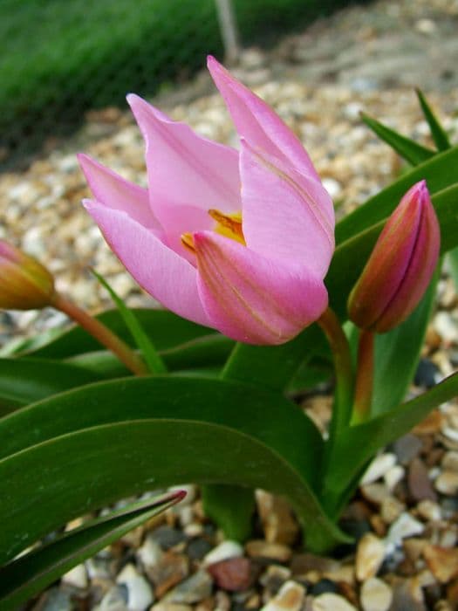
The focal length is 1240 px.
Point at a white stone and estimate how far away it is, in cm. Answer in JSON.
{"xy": [287, 598], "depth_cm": 31.9}
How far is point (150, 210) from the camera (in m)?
0.25
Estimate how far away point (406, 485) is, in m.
0.35
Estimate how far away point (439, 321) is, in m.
0.42
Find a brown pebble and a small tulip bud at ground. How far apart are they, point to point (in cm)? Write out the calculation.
Brown pebble: pixel (167, 572), depth ≈ 33.4 cm
Small tulip bud at ground: pixel (399, 264), depth ≈ 24.0 cm
Offset in the image plane ≈ 9.4 cm
Depth offset = 33.4 - 24.0 = 9.4 cm
Total distance = √(offset in the image plane² + depth offset²) = √(9.4² + 9.4²) = 13.3 cm
